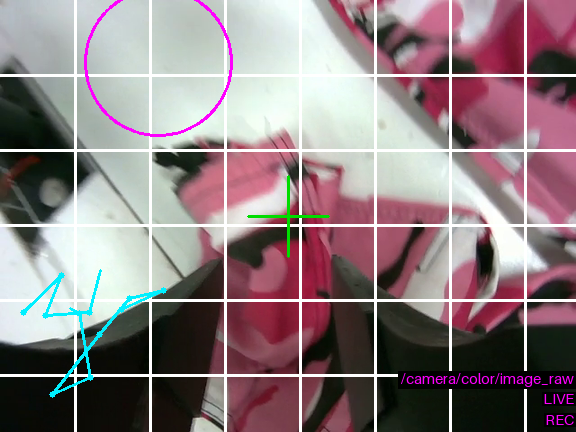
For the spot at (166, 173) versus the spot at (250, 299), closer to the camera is the spot at (250, 299).
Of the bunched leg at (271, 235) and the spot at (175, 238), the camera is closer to the bunched leg at (271, 235).
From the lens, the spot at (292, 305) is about 247 mm away.
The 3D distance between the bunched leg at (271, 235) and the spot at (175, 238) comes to 104 mm.
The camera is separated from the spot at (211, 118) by 327 mm.
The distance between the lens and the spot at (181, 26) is 357 mm.
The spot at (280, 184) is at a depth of 267 mm.
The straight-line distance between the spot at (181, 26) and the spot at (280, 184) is 217 mm.
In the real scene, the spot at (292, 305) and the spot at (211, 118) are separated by 188 mm, point to point.
